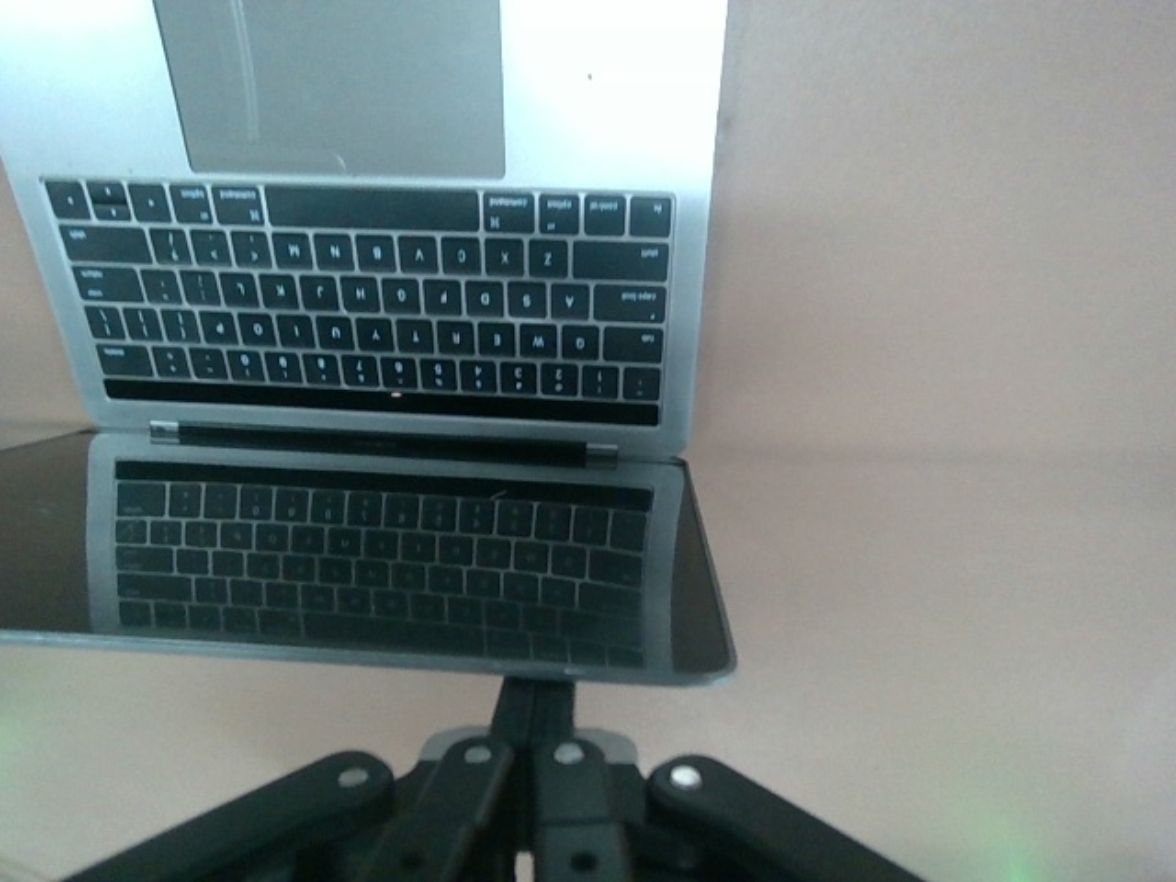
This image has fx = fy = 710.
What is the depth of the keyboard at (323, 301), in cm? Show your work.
Physical size ≈ 27.4 cm
Edge pixels: (78, 295), (668, 310)
Apparent size = √((668 - 78)² + (310 - 295)²) = 590 px
Depth = focal length · physical size / apparent size = 710 · 27.4 / 590 = 33.0 cm
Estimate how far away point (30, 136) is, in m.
0.299
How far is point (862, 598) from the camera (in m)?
0.375
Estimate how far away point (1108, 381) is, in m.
0.314
